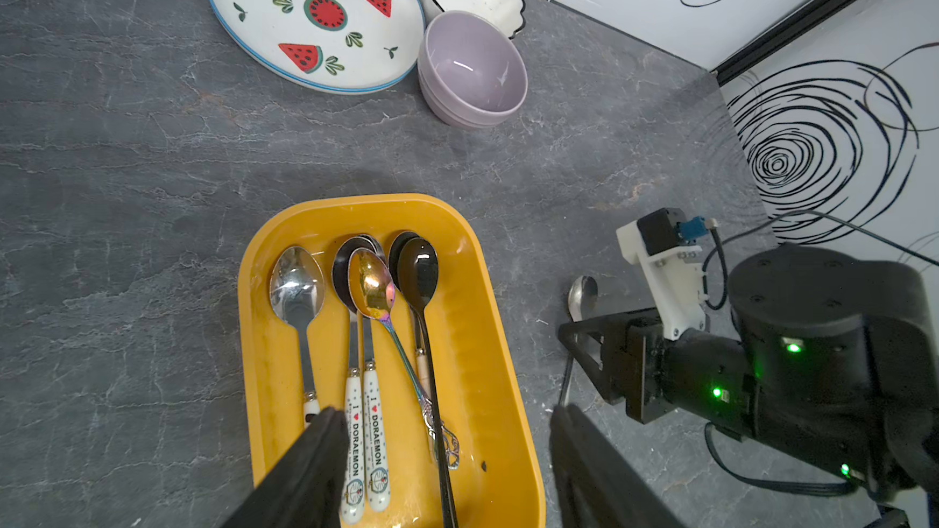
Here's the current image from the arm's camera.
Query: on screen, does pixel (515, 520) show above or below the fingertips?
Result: Below
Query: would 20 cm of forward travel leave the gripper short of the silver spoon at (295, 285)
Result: No
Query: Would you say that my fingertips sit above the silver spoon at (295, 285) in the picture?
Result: No
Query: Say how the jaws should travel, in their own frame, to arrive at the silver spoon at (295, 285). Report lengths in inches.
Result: Left by 4.3 in / down by 2.7 in / forward by 5.8 in
